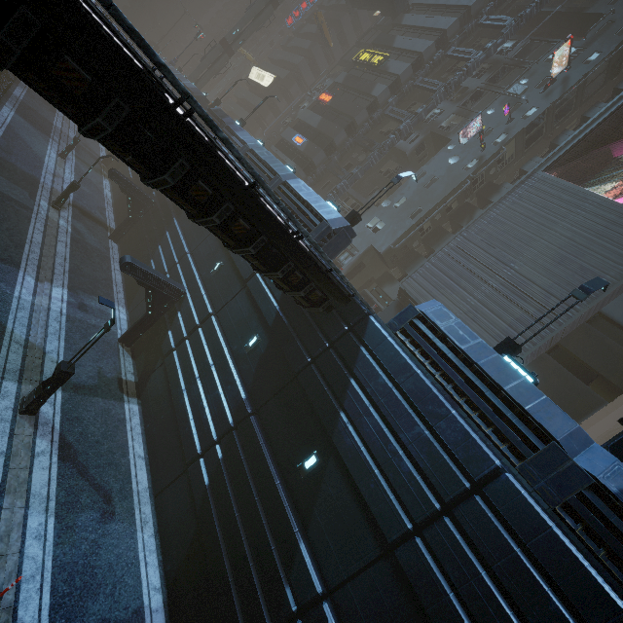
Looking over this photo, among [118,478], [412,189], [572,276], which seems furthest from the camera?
[412,189]

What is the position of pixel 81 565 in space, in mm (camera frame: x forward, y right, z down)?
(9820, -7258, 7994)

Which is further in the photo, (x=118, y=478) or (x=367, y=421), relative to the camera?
(x=118, y=478)

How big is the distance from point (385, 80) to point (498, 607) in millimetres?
41122

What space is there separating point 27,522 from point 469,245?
2624cm

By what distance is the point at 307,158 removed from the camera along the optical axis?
114ft

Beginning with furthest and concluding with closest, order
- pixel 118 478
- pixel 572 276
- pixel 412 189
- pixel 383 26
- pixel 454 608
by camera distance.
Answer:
pixel 383 26 > pixel 412 189 > pixel 572 276 > pixel 118 478 > pixel 454 608

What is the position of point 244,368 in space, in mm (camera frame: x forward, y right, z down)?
(13562, -2903, 2479)

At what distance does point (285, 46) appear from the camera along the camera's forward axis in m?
54.9

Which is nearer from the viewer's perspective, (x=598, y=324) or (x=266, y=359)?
(x=266, y=359)

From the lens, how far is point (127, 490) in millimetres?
12570

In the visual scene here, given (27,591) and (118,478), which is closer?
(27,591)

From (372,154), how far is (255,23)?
32.7 metres

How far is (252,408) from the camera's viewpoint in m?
12.5

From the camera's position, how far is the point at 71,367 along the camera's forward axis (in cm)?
1145

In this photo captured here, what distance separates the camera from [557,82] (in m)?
25.9

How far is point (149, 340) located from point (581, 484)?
63.3 ft

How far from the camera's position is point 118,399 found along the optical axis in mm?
15289

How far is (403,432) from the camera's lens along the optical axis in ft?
30.0

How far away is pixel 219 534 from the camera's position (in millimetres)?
10789

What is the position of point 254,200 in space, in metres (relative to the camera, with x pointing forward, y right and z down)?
(7.47, -1.37, -2.67)

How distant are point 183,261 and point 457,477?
17946 mm

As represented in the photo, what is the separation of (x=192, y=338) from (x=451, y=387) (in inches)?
480
